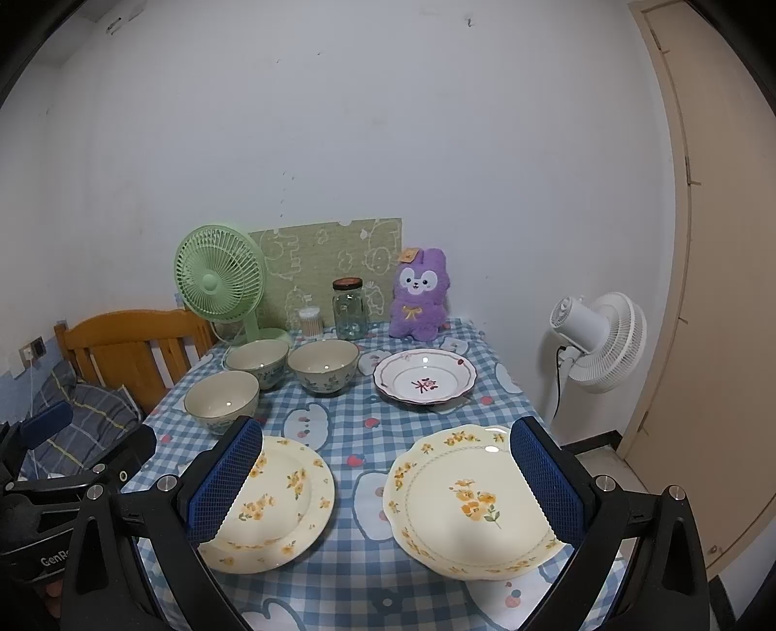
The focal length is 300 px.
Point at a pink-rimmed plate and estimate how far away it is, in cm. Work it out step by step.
Pixel: (418, 375)
Opposite edges: (374, 376), (476, 376)
Size in the image = 476 − 374 = 102 px
Physical size ≈ 17.3 cm
Distance = focal length × physical size ÷ size in the image = 300 × 17.3 ÷ 102 = 50.9 cm
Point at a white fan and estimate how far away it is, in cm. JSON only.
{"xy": [607, 331], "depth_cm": 62.1}
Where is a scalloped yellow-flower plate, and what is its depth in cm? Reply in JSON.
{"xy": [461, 509], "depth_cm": 28.0}
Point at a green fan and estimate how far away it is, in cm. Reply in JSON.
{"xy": [219, 263], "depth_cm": 50.6}
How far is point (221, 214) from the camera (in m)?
0.668
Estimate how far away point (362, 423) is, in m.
0.442
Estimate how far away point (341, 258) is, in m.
0.741
